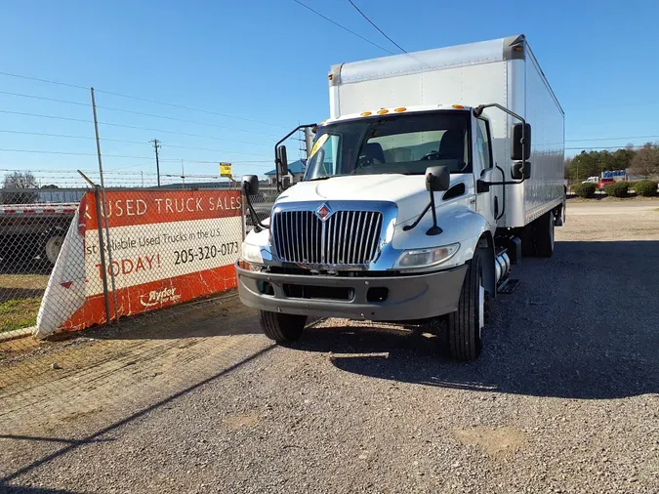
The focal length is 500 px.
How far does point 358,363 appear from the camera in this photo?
188 inches

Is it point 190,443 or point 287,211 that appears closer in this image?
point 190,443

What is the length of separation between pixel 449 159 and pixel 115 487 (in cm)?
410

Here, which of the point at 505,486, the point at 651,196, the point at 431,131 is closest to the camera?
the point at 505,486

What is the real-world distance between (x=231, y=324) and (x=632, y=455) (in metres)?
4.50

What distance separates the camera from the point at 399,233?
164 inches

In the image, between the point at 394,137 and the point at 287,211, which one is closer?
the point at 287,211

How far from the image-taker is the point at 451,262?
4.10 meters

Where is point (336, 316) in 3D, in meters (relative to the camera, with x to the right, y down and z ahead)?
(0.06, 0.59, 4.24)

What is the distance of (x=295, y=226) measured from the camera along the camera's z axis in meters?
4.45

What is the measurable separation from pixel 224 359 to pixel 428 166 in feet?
9.26

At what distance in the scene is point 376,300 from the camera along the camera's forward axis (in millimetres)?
4145

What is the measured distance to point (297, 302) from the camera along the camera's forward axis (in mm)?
4340

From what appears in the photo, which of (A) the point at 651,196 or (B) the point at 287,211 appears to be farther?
(A) the point at 651,196

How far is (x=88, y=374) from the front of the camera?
4.73 meters

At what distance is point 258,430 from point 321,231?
5.47 ft

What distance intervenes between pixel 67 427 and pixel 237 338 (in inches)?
88.6

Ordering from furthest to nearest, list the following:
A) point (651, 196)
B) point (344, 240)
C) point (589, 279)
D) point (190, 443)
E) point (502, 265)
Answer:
1. point (651, 196)
2. point (589, 279)
3. point (502, 265)
4. point (344, 240)
5. point (190, 443)

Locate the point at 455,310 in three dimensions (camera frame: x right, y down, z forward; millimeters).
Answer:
(1070, 543, 4281)

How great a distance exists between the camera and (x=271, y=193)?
1030 centimetres

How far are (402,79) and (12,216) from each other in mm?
9755

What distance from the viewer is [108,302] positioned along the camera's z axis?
249 inches

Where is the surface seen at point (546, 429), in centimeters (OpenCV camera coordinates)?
(146, 122, 338)
